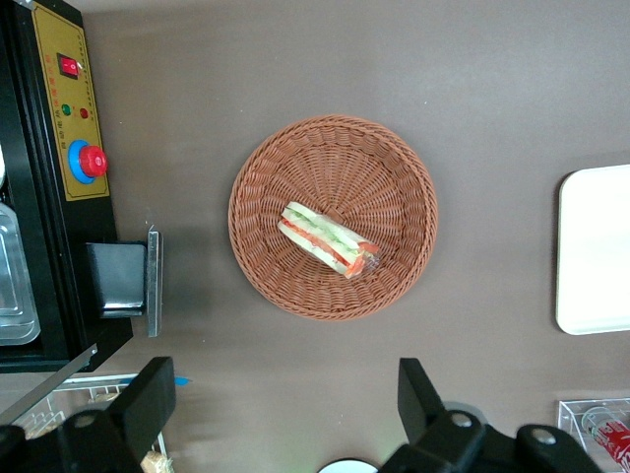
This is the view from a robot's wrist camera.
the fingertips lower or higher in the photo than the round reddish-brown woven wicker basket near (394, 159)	Lower
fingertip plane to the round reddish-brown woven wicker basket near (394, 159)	38.5 centimeters
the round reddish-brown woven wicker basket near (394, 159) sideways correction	Right by 12.0 centimeters
